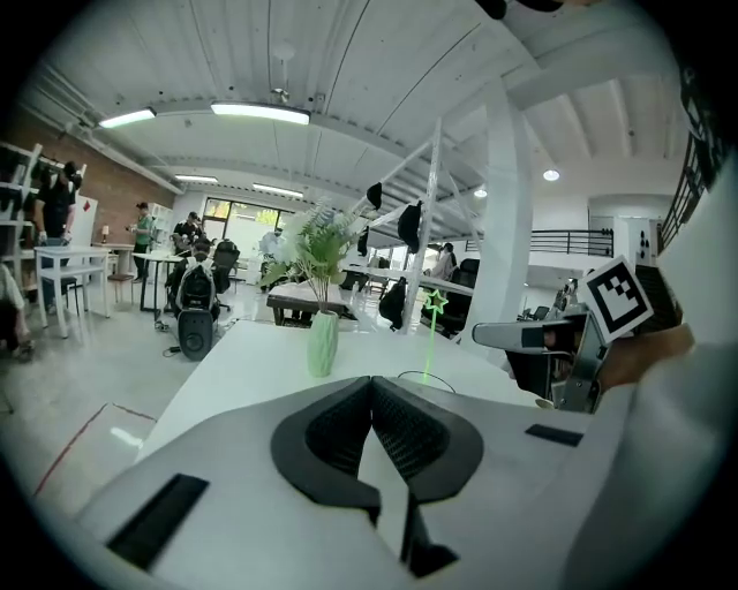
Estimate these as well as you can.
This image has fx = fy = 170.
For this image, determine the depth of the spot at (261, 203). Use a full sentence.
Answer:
In this image, the depth of the spot at (261, 203) is roughly 429.7 cm.
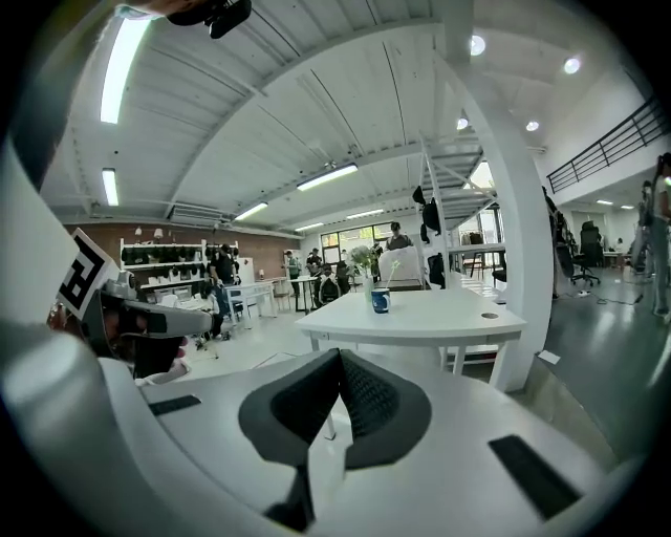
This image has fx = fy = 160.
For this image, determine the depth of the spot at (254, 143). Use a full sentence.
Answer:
In this image, the depth of the spot at (254, 143) is roughly 201.5 cm.
